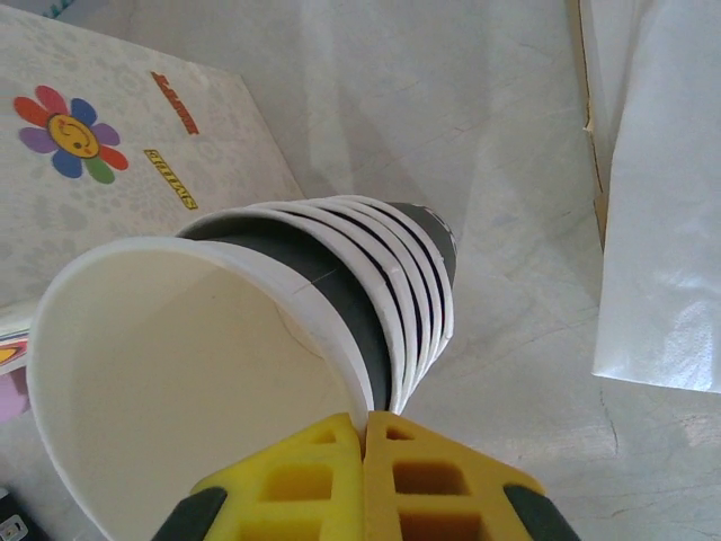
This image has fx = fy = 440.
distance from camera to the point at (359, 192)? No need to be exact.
Looks like 29cm.
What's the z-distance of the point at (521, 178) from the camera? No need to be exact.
I'd say 26cm.
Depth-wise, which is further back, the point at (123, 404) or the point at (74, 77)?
I'd go with the point at (74, 77).
